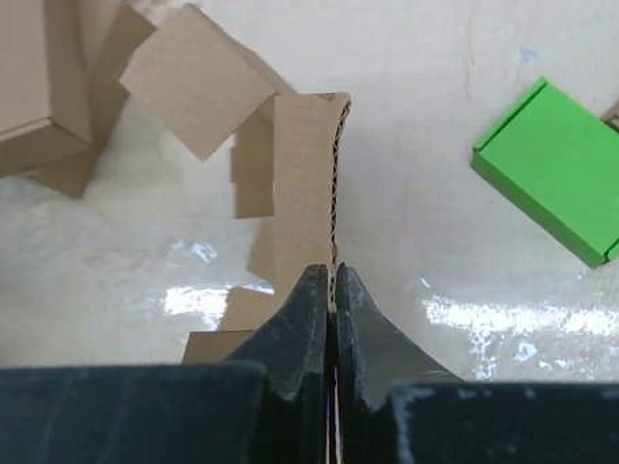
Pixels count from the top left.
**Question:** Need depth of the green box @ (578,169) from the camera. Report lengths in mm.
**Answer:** Estimated at 385 millimeters.

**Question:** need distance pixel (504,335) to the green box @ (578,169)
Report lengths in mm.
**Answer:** About 136 millimeters.

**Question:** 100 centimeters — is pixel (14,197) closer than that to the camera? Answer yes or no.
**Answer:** Yes.

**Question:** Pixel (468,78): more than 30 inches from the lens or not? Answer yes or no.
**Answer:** No.

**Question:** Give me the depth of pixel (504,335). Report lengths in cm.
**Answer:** I'd say 39.6 centimeters.

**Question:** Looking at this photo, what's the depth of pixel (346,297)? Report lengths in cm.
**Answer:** About 11.6 centimeters from the camera.

